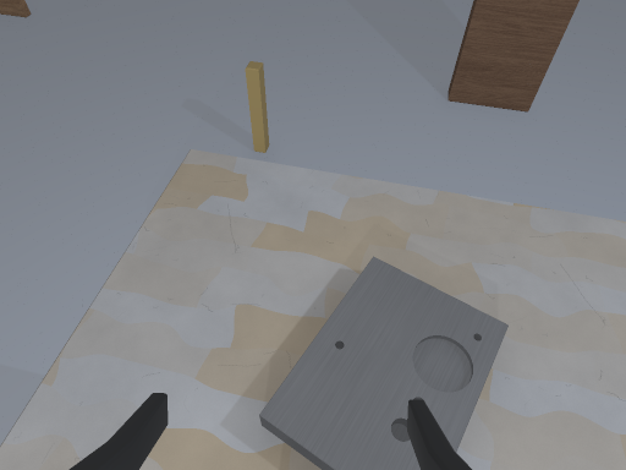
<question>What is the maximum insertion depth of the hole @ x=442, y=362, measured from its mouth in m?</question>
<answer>0.004</answer>
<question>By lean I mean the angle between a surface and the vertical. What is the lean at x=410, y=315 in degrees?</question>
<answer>90</answer>
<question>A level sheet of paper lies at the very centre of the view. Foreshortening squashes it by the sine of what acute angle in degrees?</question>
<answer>50</answer>
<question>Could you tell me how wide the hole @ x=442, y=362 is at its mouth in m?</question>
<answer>0.040</answer>
